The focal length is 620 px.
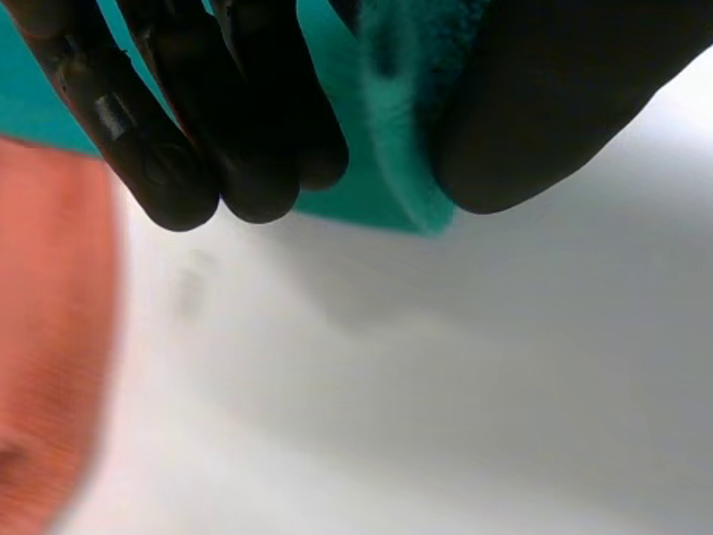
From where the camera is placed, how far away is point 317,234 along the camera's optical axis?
0.753ft

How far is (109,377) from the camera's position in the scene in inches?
9.27

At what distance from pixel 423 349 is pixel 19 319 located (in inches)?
6.50

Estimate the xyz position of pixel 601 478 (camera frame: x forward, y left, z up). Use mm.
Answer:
(205, -78, -67)

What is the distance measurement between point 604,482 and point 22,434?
0.210 meters

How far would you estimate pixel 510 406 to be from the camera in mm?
212

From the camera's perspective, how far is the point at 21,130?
0.921 ft

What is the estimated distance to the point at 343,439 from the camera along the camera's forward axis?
21.9cm

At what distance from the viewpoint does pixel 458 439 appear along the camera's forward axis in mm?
213

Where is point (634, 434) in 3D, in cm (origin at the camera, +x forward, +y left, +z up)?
(20.5, -8.9, -5.3)

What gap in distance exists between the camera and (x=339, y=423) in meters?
0.220

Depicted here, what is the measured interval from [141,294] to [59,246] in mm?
46

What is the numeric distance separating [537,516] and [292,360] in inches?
3.76

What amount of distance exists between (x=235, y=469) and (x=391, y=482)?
56 millimetres

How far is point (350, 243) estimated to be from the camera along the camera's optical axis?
0.746 ft

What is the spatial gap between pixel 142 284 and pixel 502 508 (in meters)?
0.153

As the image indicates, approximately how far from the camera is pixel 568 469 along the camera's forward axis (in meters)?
0.207

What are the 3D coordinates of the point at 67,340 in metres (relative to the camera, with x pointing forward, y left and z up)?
(0.241, 0.115, -0.029)
